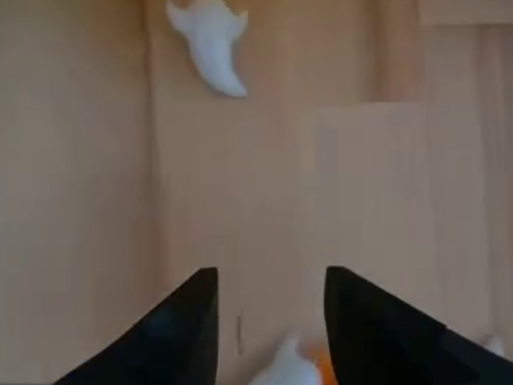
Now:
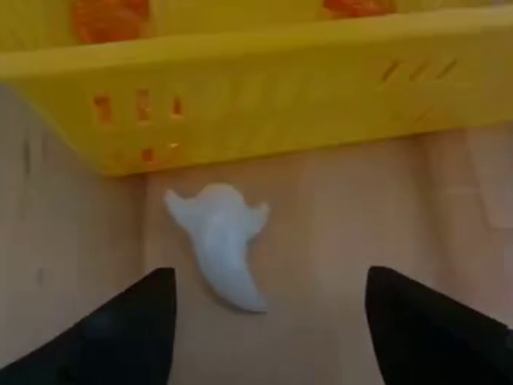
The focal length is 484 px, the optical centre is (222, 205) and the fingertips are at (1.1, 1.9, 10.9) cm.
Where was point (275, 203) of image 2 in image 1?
[253, 9]
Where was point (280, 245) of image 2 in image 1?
[258, 46]
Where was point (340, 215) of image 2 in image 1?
[303, 19]
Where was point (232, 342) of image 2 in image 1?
[221, 121]
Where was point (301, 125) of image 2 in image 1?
out of view
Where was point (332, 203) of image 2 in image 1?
[298, 8]
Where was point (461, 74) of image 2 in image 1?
out of view
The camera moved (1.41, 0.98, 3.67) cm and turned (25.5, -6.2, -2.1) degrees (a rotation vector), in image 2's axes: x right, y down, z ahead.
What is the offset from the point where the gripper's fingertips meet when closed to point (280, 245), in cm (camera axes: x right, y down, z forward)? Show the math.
Match in image 1: (258, 46)
Lens distortion: small
Without the rotation = (258, 46) rotated by (-25.5, 6.2, 2.1) degrees = (311, 269)
Shift in x = 311 − 280 = 31 px
Pixels from centre = 311 − 222 = 89 px
Depth = (focal length × move right − pixels from centre × move ahead) / shift = (484 × 1.41 − 89 × 3.67) / 31 = (682.44 − 326.63) / 31 = 355.81 / 31 = 11.5 cm
Right of the camera = (x − centre x) × depth / focal length = (280 − 222) × 11.5 / 484 = 1.4 cm
Down from the camera = (y − centre y) × depth / focal length = (245 − 205) × 11.5 / 484 = 1.0 cm
From the fingertips = (right, down, depth) − fingertips = (1.4, 1.0, 11.5) − (1.1, 1.9, 10.9) = (0.3, -0.9, 0.6) cm
Would closing now pinch that exact spot? maybe
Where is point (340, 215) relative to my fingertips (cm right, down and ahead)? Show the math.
Match in image 1: (303, 19)
Lens distortion: small, but the point shifts too little to triangulate reliably
Depth by eye ≈ 12.8 cm
Right of the camera = (x − centre x) × depth / focal length = (340 − 222) × 12.8 / 484 = 3.1 cm
Down from the camera = (y − centre y) × depth / focal length = (215 − 205) × 12.8 / 484 = 0.3 cm
From the fingertips = (right, down, depth) − fingertips = (3.1, 0.3, 12.8) − (1.1, 1.9, 10.9) = (2.0, -1.6, 1.9) cm
Would closing now pinch that exact spot? no
